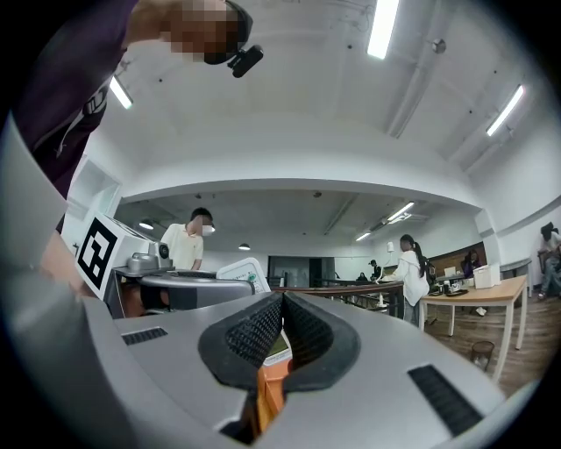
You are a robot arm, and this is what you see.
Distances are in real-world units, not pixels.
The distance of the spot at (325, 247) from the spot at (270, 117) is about 557.7cm.
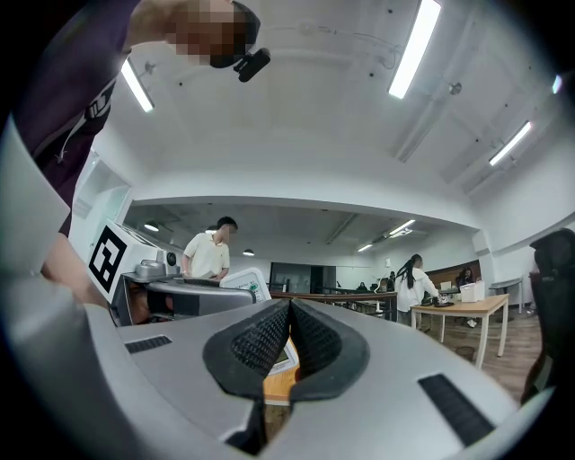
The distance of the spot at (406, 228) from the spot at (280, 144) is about 486.9cm.
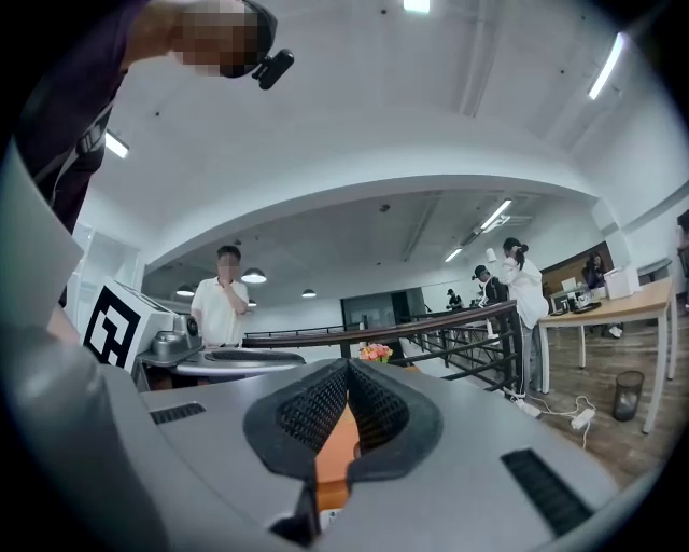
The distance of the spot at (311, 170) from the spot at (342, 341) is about 163.1cm.
